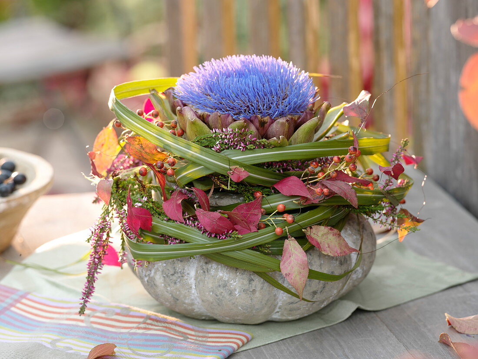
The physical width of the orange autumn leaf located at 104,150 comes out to 2.2 cm.
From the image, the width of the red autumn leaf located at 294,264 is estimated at 2.1 cm.
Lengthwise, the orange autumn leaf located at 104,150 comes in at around 4.3 cm.
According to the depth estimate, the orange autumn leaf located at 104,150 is 65.6 cm from the camera.
